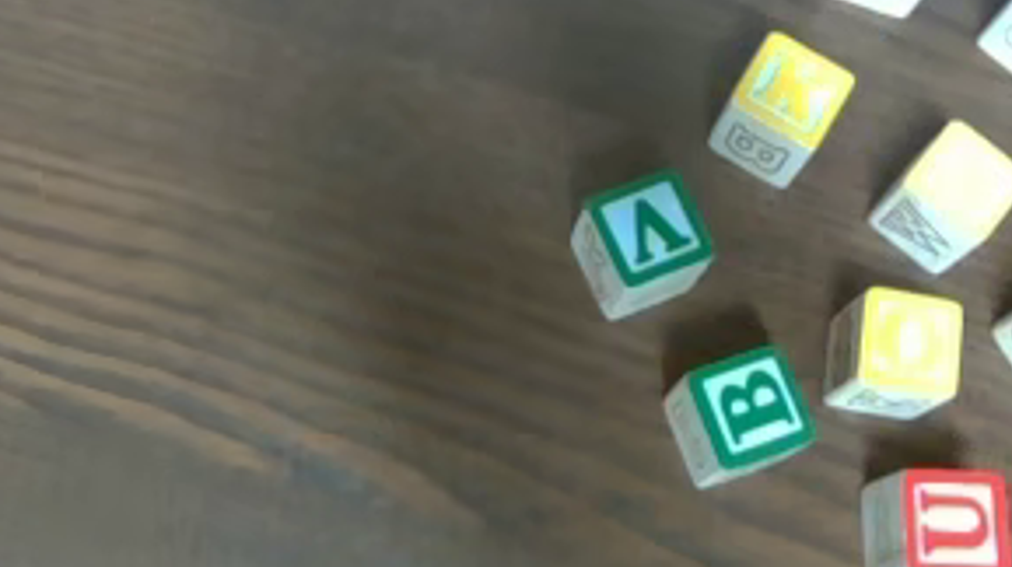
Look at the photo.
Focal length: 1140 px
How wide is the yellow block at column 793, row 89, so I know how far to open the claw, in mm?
30 millimetres
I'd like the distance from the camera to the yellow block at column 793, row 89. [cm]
34.7 centimetres
